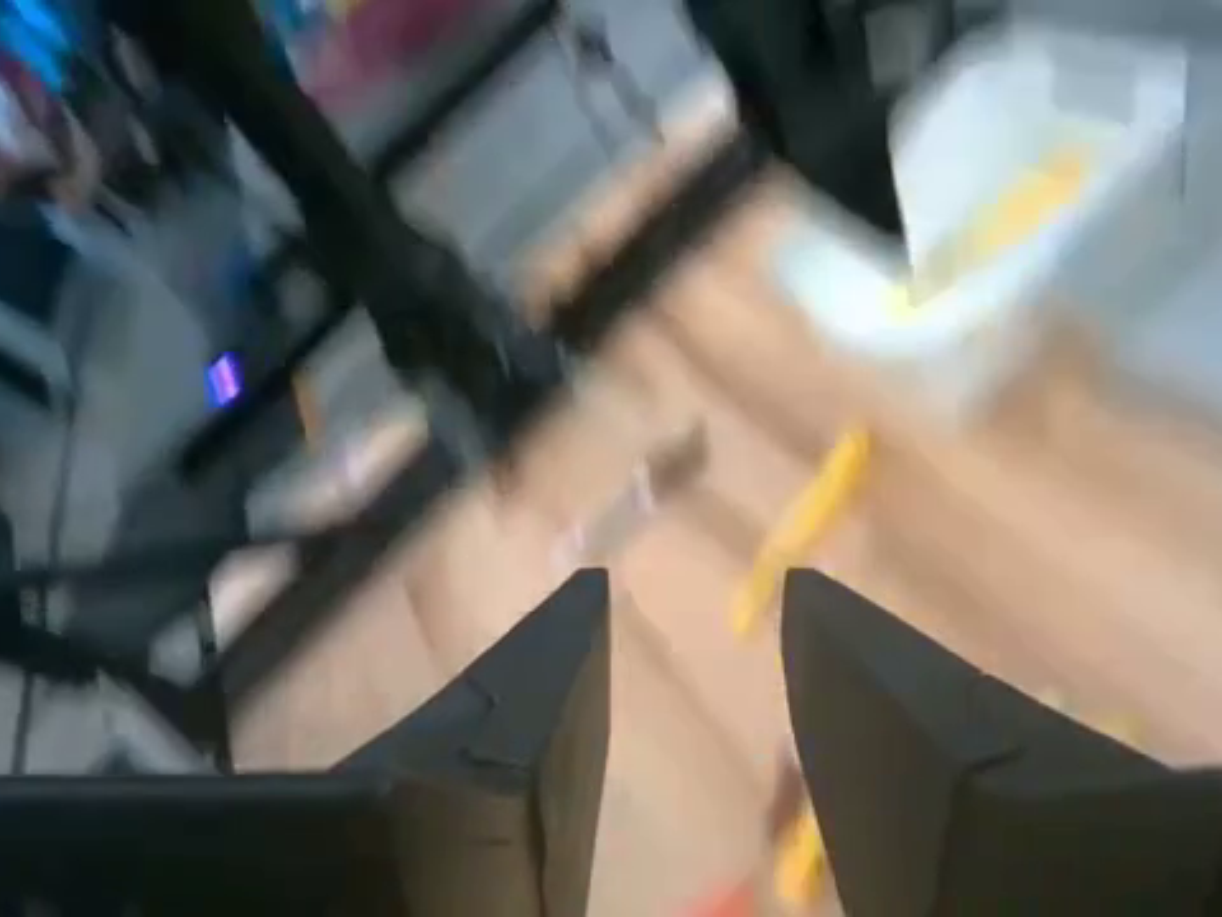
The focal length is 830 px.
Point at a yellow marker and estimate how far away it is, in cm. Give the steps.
Location: (826, 495)
Endpoints: (733, 621), (868, 436)
Size in the image = √((868 − 733)² + (621 − 436)²) = 229 px
Physical size ≈ 13.0 cm
Depth = focal length × physical size ÷ size in the image = 830 × 13.0 ÷ 229 = 47.1 cm
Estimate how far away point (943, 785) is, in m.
0.06
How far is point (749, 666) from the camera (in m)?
0.44
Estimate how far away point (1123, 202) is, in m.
0.38
